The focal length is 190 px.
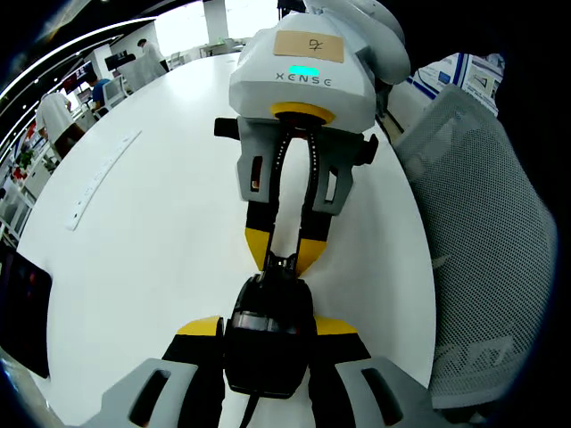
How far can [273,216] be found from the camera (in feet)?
0.498

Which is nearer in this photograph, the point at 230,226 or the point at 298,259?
the point at 298,259

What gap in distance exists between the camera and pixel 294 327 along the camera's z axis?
80 millimetres

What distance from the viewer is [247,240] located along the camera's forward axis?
0.520 feet

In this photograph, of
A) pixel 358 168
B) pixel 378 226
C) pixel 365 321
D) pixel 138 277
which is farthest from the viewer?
pixel 358 168

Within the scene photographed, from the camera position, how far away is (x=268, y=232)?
0.503ft

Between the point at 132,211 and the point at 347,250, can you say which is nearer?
the point at 347,250

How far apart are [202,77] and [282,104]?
0.842 meters

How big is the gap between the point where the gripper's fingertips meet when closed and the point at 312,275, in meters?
0.072

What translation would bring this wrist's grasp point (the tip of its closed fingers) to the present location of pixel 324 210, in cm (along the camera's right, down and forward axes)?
(3.4, -6.9, 2.4)

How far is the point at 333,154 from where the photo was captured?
12.0 cm

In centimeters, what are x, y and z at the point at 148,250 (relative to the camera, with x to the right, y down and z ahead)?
(-15.1, 3.0, 19.2)

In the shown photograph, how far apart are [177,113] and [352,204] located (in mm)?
461

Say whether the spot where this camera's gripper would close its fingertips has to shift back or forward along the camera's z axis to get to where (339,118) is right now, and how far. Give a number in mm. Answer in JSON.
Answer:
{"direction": "back", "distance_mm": 50}

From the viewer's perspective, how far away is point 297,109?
0.199 ft

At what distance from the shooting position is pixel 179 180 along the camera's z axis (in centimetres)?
24.8

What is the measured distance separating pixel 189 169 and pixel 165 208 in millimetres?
73

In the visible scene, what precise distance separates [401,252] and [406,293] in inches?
1.97

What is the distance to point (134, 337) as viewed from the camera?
0.450 ft

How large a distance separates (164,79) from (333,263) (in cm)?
121.2

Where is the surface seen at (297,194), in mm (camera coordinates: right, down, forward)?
(29, -37, 229)

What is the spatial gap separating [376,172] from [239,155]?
21.3 centimetres

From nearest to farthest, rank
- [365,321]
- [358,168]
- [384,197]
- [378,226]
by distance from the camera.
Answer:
[365,321] < [378,226] < [384,197] < [358,168]

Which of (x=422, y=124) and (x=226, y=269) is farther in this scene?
(x=422, y=124)

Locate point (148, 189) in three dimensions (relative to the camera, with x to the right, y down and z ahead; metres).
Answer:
(-0.192, -0.054, 0.242)

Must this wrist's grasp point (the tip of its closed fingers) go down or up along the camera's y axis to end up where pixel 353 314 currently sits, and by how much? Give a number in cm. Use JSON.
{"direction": "down", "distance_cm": 2.8}

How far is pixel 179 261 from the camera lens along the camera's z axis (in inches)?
7.32
